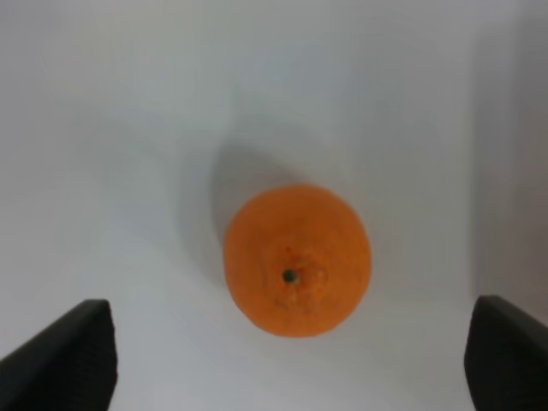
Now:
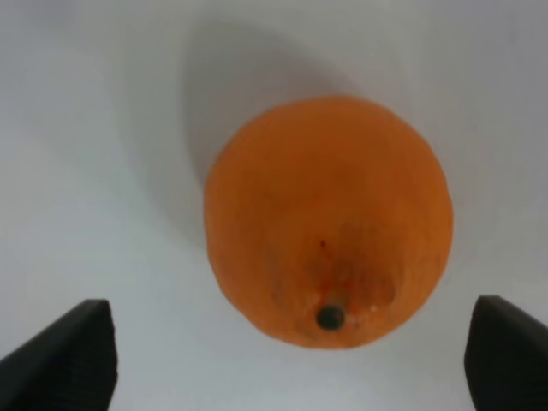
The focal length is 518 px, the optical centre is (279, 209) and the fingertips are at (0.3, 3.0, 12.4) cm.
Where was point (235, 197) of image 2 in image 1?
[242, 235]
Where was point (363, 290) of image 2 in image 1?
[310, 273]
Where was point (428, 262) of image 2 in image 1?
[350, 269]
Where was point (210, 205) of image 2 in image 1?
[227, 246]
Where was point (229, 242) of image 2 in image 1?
[238, 261]
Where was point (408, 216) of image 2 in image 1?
[336, 240]
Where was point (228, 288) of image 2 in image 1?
[237, 294]
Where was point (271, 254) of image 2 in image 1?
[261, 260]
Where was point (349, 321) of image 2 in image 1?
[304, 292]
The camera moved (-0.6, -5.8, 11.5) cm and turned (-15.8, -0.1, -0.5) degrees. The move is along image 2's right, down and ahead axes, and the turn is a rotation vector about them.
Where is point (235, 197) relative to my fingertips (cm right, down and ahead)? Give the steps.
In image 1: (242, 235)
Lens distortion: small
Corrected for the turn = (242, 235) rotated by (15.8, 0.1, 0.5) degrees = (242, 90)
Disparity in y = 90 − 197 = -107 px
Pixels from centre = 90 − 209 = -119 px
Depth = (focal length × move down − pixels from centre × move ahead) / disparity = (518 × (-5.8) − (-119) × 11.5) / (-107) = (-3004.4 − (-1368.5)) / (-107) = -1635.9 / (-107) = 15.3 cm
Right of the camera = (x − centre x) × depth / focal length = (235 − 279) × 15.3 / 518 = -1.3 cm
Down from the camera = (y − centre y) × depth / focal length = (197 − 209) × 15.3 / 518 = -0.4 cm
Offset = (right, down, depth) − fingertips = (-1.3, -0.4, 15.3) − (0.3, 3.0, 12.4) = (-1.6, -3.4, 2.9) cm
Is that point where the fingertips would close? no
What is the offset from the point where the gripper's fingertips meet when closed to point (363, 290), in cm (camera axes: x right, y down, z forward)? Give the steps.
In image 1: (310, 273)
Lens distortion: small
Corrected for the turn = (310, 273) rotated by (15.8, 0.1, 0.5) degrees = (311, 129)
Disparity in y = 129 − 290 = -161 px
Pixels from centre = 129 − 209 = -80 px
Depth = (focal length × move down − pixels from centre × move ahead) / disparity = (518 × (-5.8) − (-80) × 11.5) / (-161) = (-3004.4 − (-920)) / (-161) = -2084.4 / (-161) = 12.9 cm
Right of the camera = (x − centre x) × depth / focal length = (363 − 279) × 12.9 / 518 = 2.1 cm
Down from the camera = (y − centre y) × depth / focal length = (290 − 209) × 12.9 / 518 = 2.0 cm
Offset = (right, down, depth) − fingertips = (2.1, 2.0, 12.9) − (0.3, 3.0, 12.4) = (1.8, -1.0, 0.5) cm
Is that point where the fingertips would close? maybe
